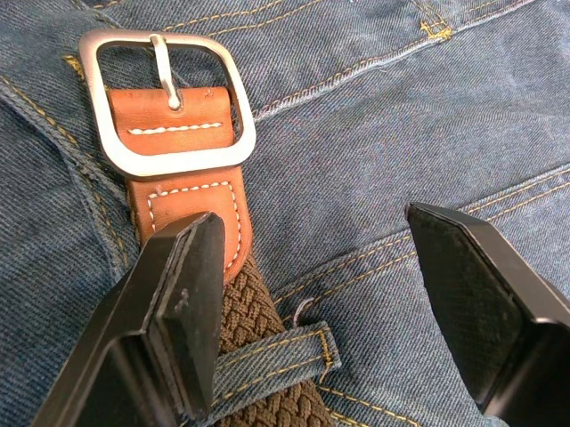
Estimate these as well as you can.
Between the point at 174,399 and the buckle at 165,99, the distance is three inches.
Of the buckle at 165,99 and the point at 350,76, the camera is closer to the buckle at 165,99.
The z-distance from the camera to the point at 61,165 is four inches.
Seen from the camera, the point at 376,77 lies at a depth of six inches.
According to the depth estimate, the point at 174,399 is three inches from the camera.
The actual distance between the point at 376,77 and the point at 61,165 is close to five inches.
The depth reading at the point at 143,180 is four inches.
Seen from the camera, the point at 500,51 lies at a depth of seven inches.
